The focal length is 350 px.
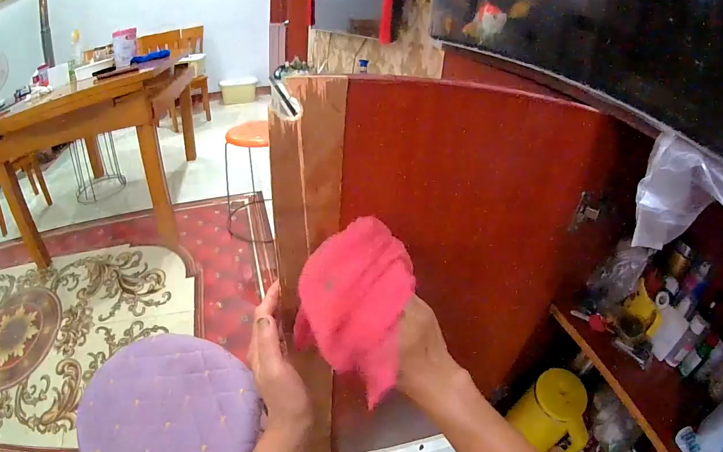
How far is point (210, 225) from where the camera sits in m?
1.374

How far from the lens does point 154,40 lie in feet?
6.196

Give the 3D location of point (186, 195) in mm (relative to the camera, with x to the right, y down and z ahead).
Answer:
(-868, -163, 1601)

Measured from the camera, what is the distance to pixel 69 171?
55.16 inches

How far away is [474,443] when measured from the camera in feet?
0.904

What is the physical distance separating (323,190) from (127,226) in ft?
4.591

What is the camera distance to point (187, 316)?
100.7cm

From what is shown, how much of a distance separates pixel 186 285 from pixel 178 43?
1.951m

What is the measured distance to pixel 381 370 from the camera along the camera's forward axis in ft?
0.868

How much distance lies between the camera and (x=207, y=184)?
1757 mm

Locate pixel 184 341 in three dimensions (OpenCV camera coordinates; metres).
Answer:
(-0.270, 0.171, 0.469)

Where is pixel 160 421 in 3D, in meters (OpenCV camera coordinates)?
(-0.258, 0.244, 0.346)

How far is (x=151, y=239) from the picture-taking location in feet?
4.111

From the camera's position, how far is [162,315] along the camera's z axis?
98.3cm
